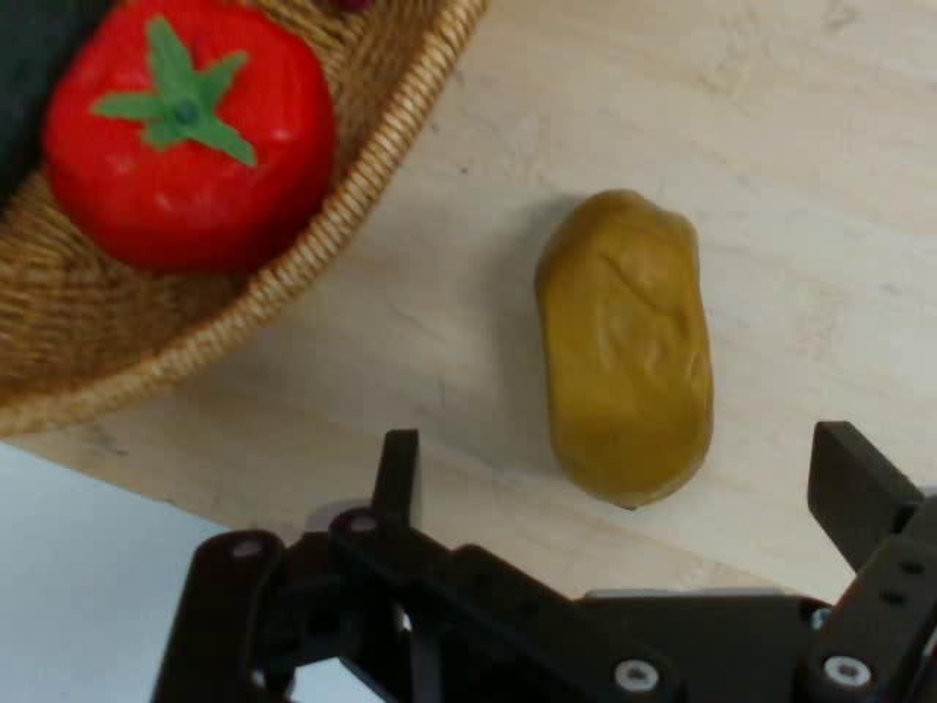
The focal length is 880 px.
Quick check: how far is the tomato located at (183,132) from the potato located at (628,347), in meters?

0.129 meters

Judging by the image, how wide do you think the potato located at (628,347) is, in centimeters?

4.5 centimeters

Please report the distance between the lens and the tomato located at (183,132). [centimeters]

22.9 centimeters

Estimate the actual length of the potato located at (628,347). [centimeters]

9.2 centimeters

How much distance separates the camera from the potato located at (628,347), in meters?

0.239 meters

